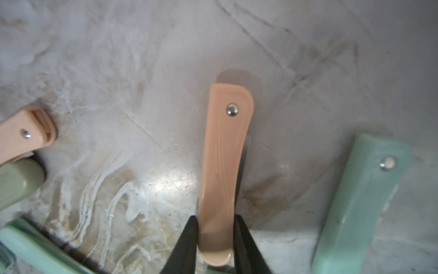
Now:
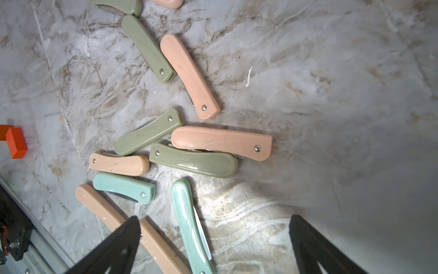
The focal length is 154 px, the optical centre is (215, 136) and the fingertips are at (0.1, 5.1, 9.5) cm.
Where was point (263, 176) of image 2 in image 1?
[72, 158]
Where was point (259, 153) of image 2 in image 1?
[33, 139]
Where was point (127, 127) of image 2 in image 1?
out of view
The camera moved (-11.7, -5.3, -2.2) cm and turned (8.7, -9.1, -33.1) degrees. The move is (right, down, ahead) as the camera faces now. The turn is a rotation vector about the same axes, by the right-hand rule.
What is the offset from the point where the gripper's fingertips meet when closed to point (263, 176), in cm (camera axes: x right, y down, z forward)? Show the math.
In image 1: (72, 158)
Lens distortion: small
Without the rotation = (72, 158) rotated by (-8.7, 9.1, 33.1) degrees = (115, 111)
Parallax in x = 115 − 263 = -148 px
Pixels from centre = 115 − 215 = -100 px
Depth = (focal length × move right − pixels from centre × move ahead) ÷ parallax = (154 × (-11.7) − (-100) × (-2.2)) ÷ (-148) = (-1801.8 − 220) ÷ (-148) = -2021.8 ÷ (-148) = 13.7 cm
Right of the camera ≈ 4.3 cm
Down from the camera ≈ 3.3 cm
From the fingertips = (right, down, depth) − fingertips = (4.3, 3.3, 13.7) − (0.1, 5.1, 9.5) = (4.2, -1.8, 4.2) cm
If I closed now, would that point be between the fingertips? no
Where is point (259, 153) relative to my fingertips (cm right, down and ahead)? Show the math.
In image 1: (33, 139)
Lens distortion: small
Without the rotation = (33, 139) rotated by (-8.7, 9.1, 33.1) degrees = (102, 82)
Parallax in x = 102 − 259 = -157 px
Pixels from centre = 102 − 215 = -113 px
Depth = (focal length × move right − pixels from centre × move ahead) ÷ parallax = (154 × (-11.7) − (-113) × (-2.2)) ÷ (-157) = (-1801.8 − 248.6) ÷ (-157) = -2050.4 ÷ (-157) = 13.1 cm
Right of the camera = (x − centre x) × depth ÷ focal length = (259 − 215) × 13.1 ÷ 154 = 3.7 cm
Down from the camera = (y − centre y) × depth ÷ focal length = (153 − 136) × 13.1 ÷ 154 = 1.4 cm
From the fingertips = (right, down, depth) − fingertips = (3.7, 1.4, 13.1) − (0.1, 5.1, 9.5) = (3.6, -3.7, 3.6) cm
If I closed now, would that point be between the fingertips? no
